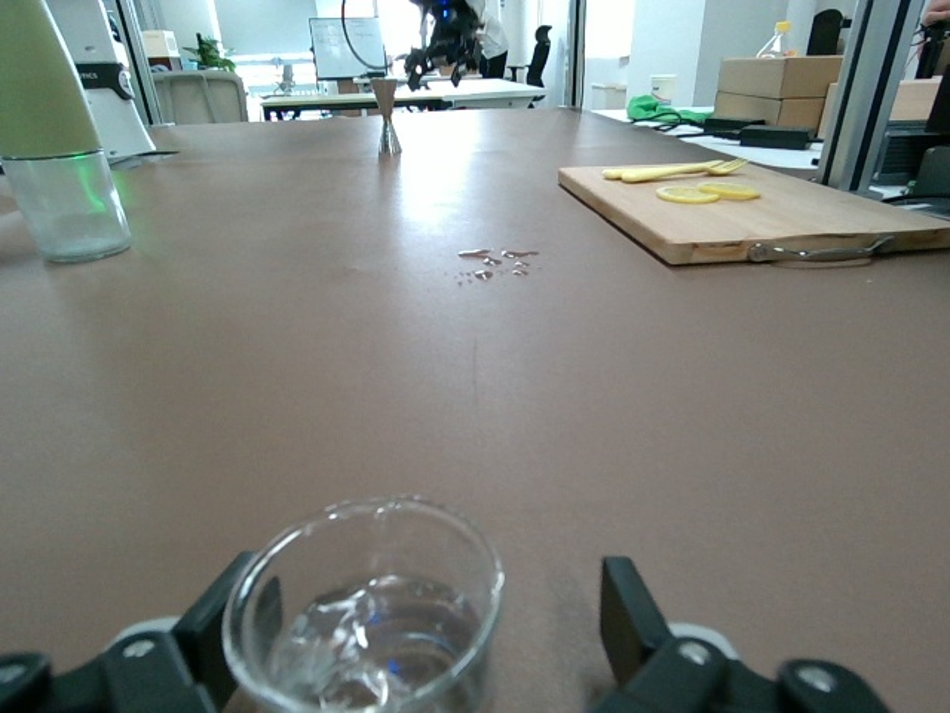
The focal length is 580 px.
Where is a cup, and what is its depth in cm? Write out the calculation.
Pixel: (364, 609)
Edges: (227, 604), (499, 604)
Span in pixels = 499 - 227 = 272 px
Real span ≈ 7.0 cm
Depth = focal length * real span / span in pixels = 580 * 7.0 / 272 = 14.9 cm
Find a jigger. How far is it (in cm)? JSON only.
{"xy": [383, 88], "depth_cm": 94.6}
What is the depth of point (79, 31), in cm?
87.6
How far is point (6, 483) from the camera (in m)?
0.221
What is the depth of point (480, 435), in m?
0.241
